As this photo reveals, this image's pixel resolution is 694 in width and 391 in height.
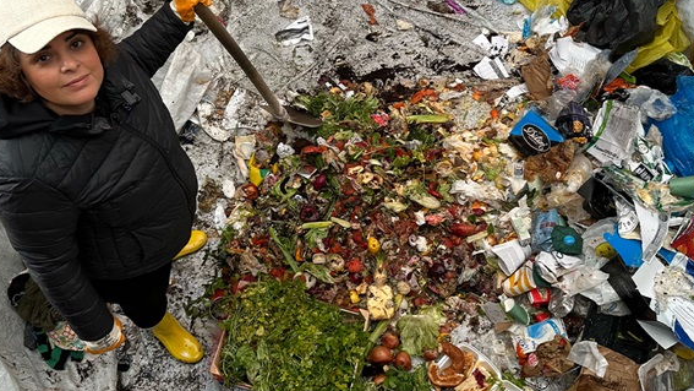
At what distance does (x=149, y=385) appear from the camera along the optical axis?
320cm

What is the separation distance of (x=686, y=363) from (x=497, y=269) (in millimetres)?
1087

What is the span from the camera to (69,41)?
72.6 inches

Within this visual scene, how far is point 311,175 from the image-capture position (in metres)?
3.62

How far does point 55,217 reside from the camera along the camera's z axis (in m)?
1.98

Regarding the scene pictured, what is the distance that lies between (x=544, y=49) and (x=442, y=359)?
7.24 ft

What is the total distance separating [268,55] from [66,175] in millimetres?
2414

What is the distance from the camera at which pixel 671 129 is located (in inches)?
137

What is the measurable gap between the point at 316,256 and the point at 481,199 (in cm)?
104

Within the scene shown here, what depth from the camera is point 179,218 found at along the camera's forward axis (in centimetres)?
243

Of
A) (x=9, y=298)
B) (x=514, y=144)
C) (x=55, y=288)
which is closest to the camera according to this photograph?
(x=55, y=288)

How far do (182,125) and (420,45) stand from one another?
1693 mm

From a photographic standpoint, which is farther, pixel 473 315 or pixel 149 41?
pixel 473 315

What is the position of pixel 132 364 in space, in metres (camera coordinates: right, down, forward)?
(-1.14, 0.90, 3.25)

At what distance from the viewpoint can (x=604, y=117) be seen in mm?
3469

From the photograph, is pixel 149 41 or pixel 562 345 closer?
pixel 149 41

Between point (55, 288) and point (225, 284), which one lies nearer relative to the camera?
point (55, 288)

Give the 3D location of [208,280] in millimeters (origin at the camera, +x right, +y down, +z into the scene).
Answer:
(-789, 482, 3470)

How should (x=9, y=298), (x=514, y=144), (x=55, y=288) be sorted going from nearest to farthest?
(x=55, y=288) → (x=9, y=298) → (x=514, y=144)

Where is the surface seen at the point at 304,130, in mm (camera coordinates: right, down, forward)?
(-272, -412, 3840)

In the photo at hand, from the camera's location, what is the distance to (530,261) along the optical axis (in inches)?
133

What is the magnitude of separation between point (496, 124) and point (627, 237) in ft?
3.56

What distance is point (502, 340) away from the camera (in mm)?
3317
